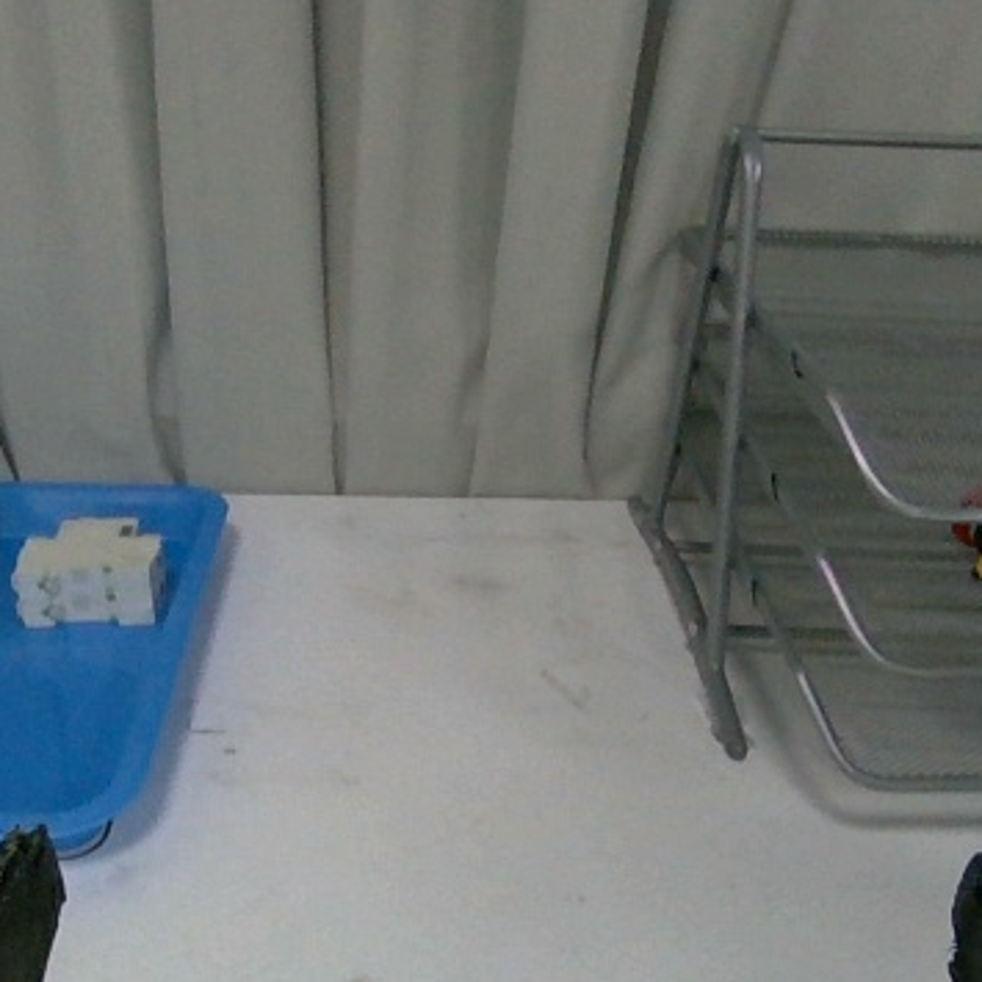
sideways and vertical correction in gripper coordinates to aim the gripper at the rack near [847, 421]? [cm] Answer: right 16.4 centimeters; down 7.6 centimeters
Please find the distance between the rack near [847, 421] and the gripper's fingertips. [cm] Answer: 36.5 centimeters
